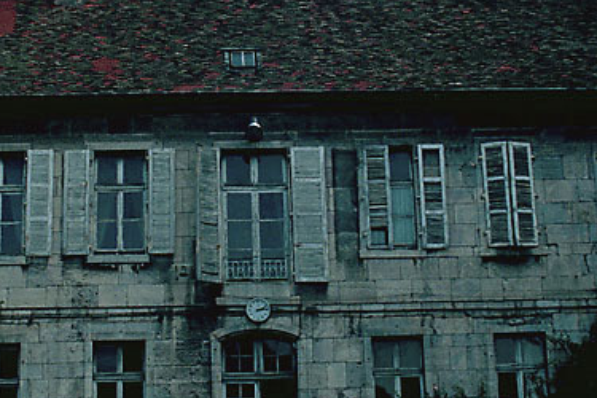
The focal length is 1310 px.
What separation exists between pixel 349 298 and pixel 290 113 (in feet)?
9.80

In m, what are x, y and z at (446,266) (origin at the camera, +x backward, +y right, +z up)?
(-20.00, 2.24, -1.02)

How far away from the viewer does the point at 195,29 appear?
70.8 ft

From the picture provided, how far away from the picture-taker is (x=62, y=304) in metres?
19.5

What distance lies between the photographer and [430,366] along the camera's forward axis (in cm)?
1967

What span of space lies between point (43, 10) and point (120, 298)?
5.59m

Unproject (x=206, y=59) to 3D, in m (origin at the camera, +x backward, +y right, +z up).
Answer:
(-20.71, -1.47, 2.21)

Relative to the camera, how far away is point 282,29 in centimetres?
2161

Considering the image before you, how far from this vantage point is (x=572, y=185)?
20391mm

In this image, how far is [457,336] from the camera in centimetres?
1982

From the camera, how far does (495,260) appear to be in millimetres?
20070

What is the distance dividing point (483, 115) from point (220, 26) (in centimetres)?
461

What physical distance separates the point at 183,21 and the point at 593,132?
690 centimetres

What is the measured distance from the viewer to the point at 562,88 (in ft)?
65.6

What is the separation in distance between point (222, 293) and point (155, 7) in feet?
18.1

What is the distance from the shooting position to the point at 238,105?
20.2m

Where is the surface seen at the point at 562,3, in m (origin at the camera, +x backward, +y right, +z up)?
(-22.50, 4.53, 3.35)

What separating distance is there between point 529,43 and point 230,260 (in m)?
6.06
